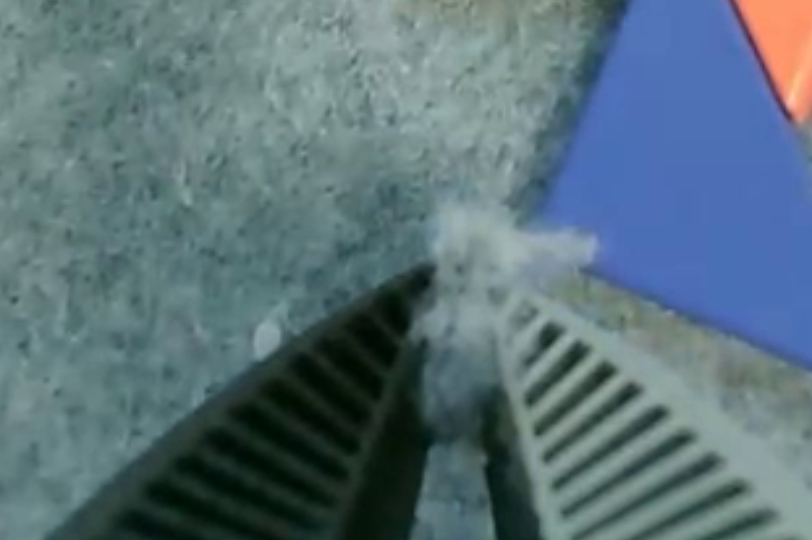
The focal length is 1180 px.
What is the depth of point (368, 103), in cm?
16.6
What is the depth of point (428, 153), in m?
0.161
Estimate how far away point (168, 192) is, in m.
0.174
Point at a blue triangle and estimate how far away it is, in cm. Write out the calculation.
Position in the image: (687, 176)
Edge pixels: (597, 252), (803, 149)
Span in pixels = √((803 - 597)² + (252 - 149)²) = 230 px
Real span ≈ 2.7 cm
Depth = focal length · real span / span in pixels = 1180 · 2.7 / 230 = 13.9 cm
